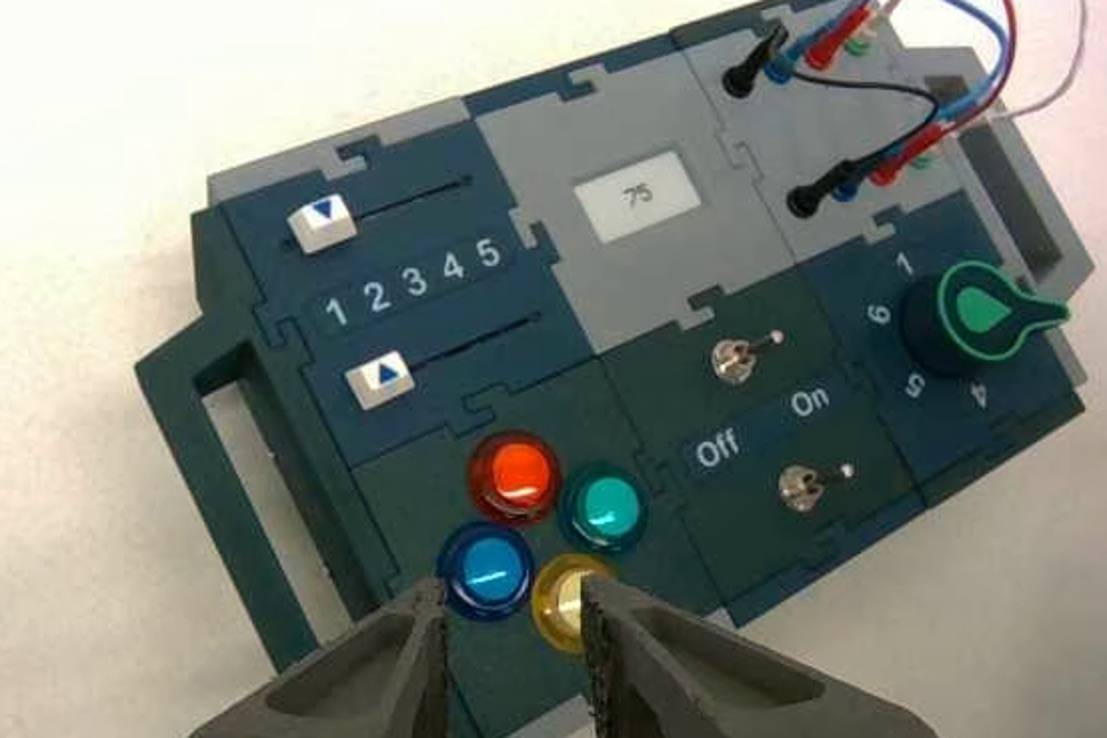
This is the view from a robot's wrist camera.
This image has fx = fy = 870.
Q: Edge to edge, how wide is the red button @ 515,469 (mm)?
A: Maybe 30 millimeters.
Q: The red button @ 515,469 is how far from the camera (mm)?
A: Roughly 289 millimeters from the viewpoint.
